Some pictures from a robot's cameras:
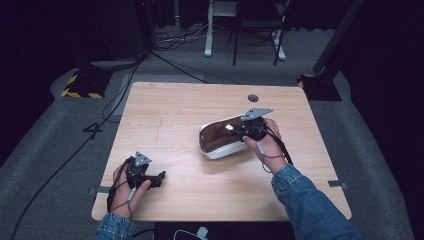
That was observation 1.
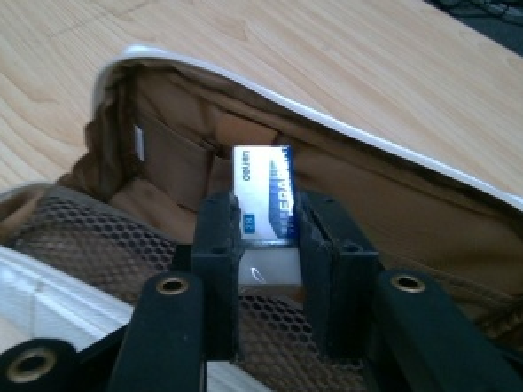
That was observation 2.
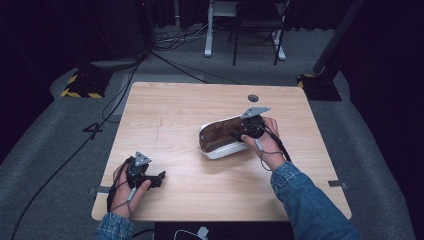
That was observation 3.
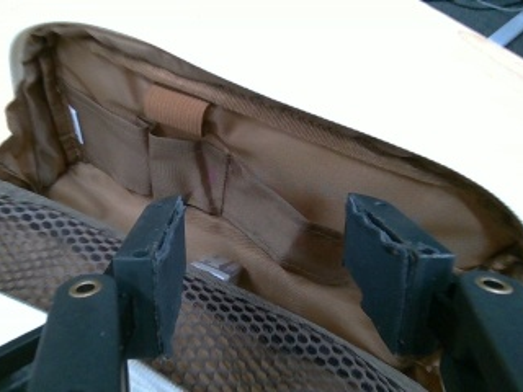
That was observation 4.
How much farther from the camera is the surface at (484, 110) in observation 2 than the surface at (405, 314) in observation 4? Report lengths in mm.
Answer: 238
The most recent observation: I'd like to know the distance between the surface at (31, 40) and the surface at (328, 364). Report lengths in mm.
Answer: 162
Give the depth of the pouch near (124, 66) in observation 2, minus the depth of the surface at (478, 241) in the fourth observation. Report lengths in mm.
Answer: 33
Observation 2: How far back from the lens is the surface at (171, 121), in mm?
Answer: 179
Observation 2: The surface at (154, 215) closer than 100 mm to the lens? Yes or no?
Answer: No
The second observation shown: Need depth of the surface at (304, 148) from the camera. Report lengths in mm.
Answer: 159
